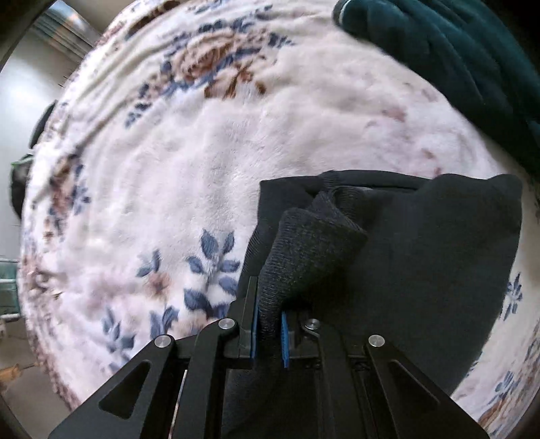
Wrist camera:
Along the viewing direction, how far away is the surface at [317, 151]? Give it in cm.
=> 15.4 centimeters
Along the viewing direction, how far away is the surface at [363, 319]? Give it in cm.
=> 10.6 centimeters
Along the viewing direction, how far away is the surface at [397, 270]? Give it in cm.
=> 11.0 centimeters
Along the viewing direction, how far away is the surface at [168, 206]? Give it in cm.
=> 16.2 centimeters
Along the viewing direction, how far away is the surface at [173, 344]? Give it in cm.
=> 6.0 centimeters
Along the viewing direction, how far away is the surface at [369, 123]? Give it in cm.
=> 15.2 centimeters
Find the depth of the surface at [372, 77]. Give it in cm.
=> 15.6 centimeters
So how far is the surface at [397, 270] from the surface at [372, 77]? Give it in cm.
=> 19.1 centimeters
